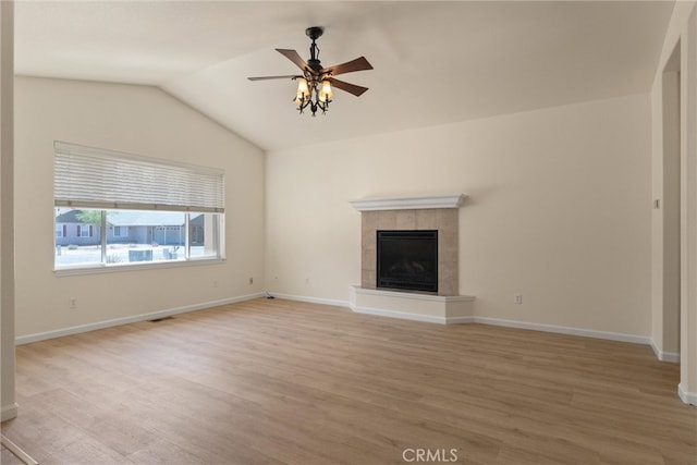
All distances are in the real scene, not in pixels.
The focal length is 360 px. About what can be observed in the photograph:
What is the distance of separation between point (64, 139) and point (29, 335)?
90.3 inches

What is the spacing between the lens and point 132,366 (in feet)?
10.9

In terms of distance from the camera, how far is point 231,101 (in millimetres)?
5324

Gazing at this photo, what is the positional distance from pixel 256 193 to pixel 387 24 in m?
4.22

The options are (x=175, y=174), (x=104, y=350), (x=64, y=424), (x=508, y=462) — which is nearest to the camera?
(x=508, y=462)

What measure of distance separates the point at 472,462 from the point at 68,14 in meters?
4.25

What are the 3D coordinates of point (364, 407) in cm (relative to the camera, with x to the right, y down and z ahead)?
(11, 123, 254)

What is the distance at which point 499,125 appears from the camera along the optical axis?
4797 mm

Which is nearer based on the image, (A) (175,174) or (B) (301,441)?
(B) (301,441)

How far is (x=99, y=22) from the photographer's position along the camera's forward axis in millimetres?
3035

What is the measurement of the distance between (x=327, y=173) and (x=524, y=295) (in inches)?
142

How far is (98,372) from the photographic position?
125 inches

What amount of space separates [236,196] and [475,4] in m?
4.76

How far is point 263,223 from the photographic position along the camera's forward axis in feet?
22.9

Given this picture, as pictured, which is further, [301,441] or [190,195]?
[190,195]

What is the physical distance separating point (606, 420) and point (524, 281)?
2.44 meters

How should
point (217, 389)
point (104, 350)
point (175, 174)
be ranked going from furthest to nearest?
point (175, 174) → point (104, 350) → point (217, 389)

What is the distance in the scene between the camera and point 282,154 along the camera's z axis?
677 cm

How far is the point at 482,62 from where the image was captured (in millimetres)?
3824

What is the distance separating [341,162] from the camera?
20.0ft

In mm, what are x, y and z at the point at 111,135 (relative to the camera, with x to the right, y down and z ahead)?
(-3120, -1277, 4742)

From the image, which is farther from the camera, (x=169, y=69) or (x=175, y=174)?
(x=175, y=174)

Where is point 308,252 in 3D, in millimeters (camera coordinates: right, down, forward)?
(-710, 350, 6430)
